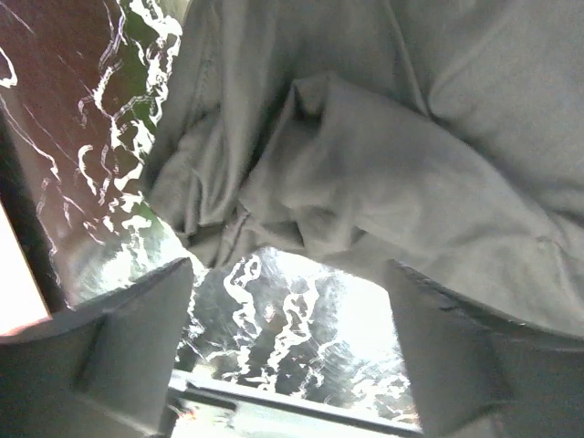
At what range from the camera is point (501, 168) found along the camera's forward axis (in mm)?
207

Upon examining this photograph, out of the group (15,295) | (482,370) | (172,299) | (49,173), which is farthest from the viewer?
(15,295)

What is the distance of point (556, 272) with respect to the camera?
25.7 cm

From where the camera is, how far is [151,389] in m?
0.100

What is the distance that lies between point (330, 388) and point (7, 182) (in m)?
0.368

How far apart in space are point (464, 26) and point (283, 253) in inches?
7.14

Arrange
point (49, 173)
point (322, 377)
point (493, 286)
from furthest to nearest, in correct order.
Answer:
point (322, 377)
point (493, 286)
point (49, 173)

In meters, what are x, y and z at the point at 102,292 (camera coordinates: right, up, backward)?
(-0.179, -0.066, -0.332)

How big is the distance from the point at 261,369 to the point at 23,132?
0.312 meters

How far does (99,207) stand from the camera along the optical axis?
0.859 feet

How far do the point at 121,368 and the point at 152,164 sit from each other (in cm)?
15.8

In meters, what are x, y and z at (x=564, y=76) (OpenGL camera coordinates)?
(0.133, 0.072, -0.173)

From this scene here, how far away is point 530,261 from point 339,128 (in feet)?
0.590

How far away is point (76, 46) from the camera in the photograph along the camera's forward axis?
0.618 ft

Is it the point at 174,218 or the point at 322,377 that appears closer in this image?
the point at 174,218

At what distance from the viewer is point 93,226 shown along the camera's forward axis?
10.87 inches

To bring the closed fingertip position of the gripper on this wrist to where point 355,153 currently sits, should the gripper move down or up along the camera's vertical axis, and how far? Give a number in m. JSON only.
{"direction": "up", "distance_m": 0.055}

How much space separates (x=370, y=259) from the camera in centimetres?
25.5

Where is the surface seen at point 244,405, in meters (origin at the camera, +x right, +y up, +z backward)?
(-0.064, -0.238, -0.459)

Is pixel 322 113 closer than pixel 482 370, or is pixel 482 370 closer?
pixel 482 370

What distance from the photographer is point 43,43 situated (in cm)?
18.9

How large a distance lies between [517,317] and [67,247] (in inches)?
15.01

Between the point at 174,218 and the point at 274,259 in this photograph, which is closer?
the point at 174,218

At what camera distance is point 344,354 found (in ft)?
1.177

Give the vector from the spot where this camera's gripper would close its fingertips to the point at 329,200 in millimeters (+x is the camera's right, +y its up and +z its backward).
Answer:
(21, 31, -39)

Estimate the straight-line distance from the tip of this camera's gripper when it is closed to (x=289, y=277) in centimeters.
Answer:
14.4

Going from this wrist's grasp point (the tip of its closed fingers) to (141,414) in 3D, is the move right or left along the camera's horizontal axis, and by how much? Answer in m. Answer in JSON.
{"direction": "left", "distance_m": 0.039}
